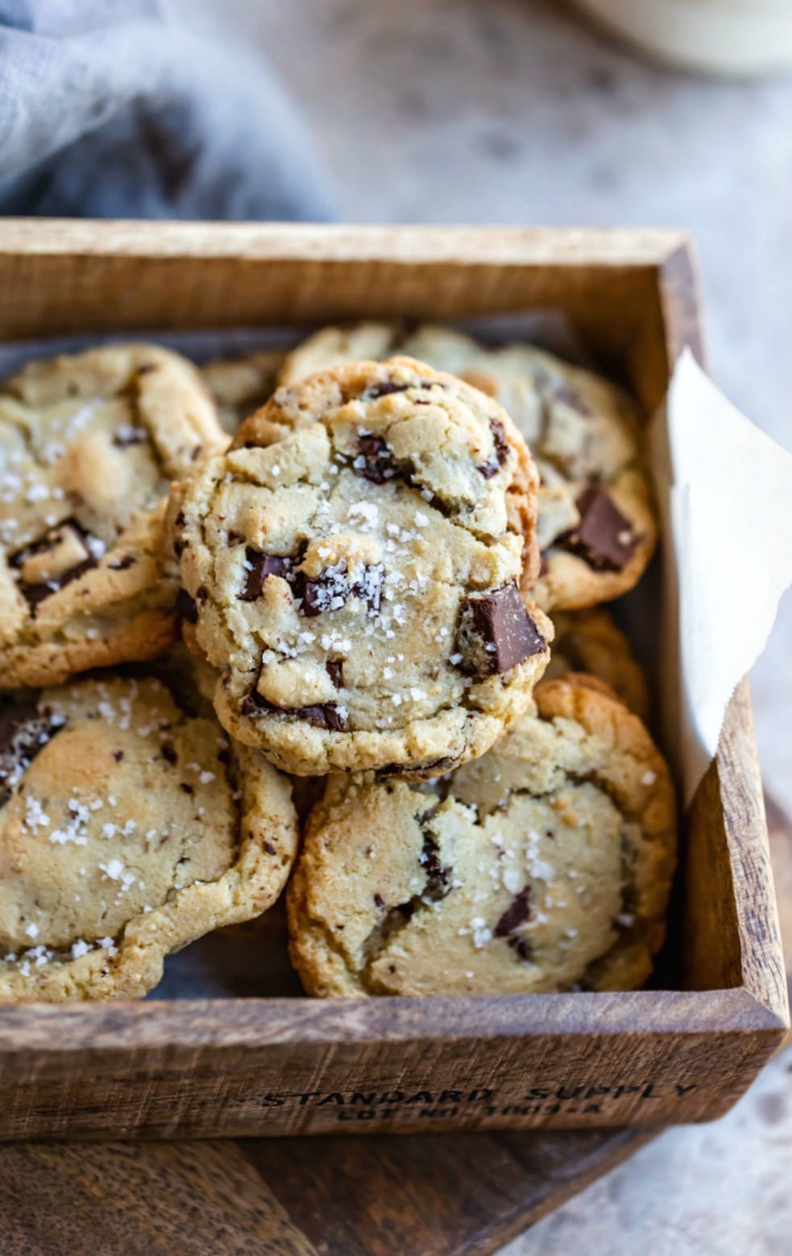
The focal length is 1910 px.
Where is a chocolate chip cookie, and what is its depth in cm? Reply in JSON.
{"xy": [365, 574], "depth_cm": 38.9}
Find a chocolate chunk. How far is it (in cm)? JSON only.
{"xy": [305, 713], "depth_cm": 38.4}
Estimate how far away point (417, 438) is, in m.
0.397
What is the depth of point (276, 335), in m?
0.484
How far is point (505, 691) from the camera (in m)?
0.387
